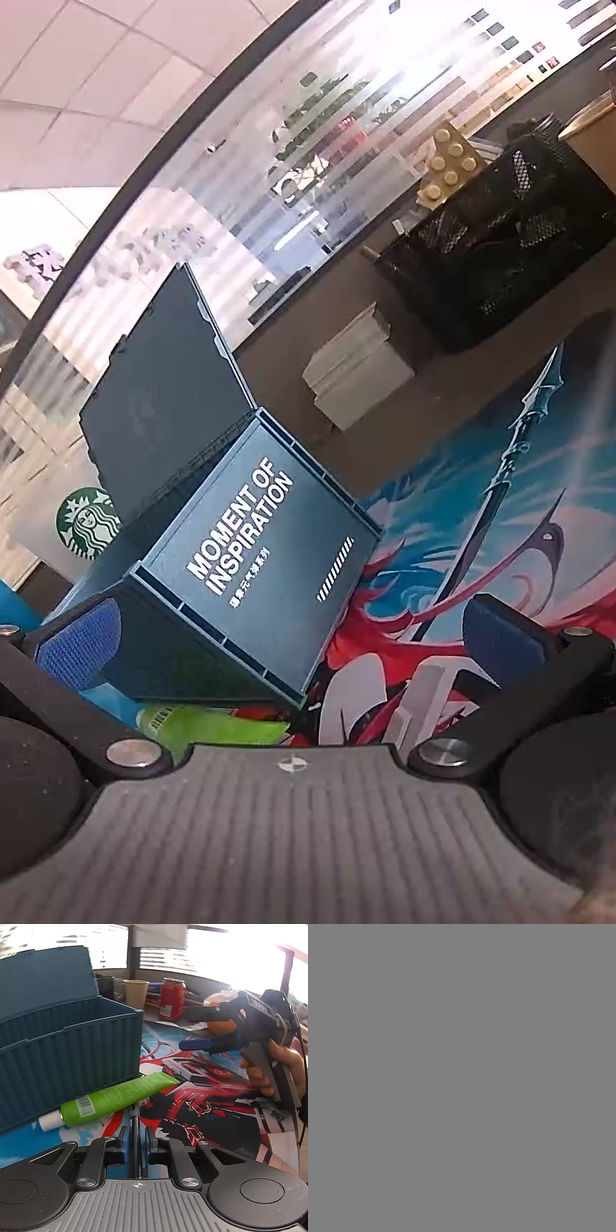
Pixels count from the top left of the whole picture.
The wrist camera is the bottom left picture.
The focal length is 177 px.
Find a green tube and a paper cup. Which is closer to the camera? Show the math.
Green tube: pixel (114, 1095), depth ≈ 19.0 cm
Paper cup: pixel (136, 992), depth ≈ 48.5 cm
Compare the depths: 19.0 < 48.5
Answer: green tube
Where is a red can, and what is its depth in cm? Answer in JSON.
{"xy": [171, 998], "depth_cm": 42.2}
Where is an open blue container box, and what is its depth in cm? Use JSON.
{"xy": [49, 1056], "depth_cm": 15.0}
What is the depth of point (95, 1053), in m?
0.18
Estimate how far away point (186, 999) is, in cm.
52.6
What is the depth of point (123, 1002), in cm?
59.5
